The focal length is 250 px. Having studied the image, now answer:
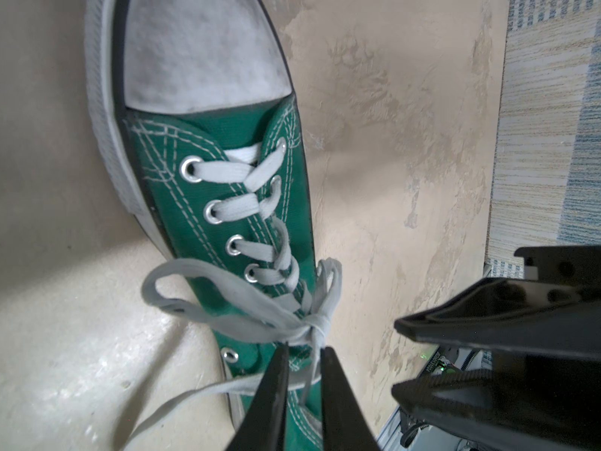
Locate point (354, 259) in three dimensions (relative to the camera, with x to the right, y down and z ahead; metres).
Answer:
(0.050, 0.029, 0.234)

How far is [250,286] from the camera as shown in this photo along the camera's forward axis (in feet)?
0.31

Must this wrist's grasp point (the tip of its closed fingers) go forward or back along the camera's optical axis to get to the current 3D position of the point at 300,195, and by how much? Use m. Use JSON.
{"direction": "forward", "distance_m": 0.045}

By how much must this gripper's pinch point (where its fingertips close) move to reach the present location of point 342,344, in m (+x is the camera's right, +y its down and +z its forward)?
(0.039, 0.059, 0.150)

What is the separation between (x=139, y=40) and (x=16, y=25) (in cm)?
4.9

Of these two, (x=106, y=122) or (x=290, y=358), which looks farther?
(x=290, y=358)

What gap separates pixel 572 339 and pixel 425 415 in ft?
0.18

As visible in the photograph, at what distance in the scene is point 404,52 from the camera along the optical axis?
22.8 cm

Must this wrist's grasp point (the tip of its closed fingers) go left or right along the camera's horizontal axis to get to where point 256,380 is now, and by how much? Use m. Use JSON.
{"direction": "left", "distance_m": 0.022}

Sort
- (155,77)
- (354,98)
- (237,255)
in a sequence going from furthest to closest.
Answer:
1. (354,98)
2. (237,255)
3. (155,77)

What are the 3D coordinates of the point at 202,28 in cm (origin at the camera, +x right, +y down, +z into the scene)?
(-3.3, -6.3, 8.4)

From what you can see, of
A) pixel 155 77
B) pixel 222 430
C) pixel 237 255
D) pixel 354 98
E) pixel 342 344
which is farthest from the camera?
pixel 342 344

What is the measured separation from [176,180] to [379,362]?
0.30 m

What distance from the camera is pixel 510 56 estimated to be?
17.40 inches

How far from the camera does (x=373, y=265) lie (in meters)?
0.26

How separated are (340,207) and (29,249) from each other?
177mm

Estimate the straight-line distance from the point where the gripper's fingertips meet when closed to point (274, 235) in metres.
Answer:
0.05

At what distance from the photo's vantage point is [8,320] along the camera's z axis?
0.325 feet

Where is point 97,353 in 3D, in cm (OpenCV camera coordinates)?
(-9.3, 5.5, 11.9)

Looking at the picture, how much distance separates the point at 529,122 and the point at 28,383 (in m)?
0.68

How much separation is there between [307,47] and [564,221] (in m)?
0.59

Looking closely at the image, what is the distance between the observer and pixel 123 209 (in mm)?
115

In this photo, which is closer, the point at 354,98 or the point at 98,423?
the point at 98,423

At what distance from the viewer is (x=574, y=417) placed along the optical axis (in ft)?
0.32

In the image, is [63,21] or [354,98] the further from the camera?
[354,98]

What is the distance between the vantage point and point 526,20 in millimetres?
413

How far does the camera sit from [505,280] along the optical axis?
0.13 metres
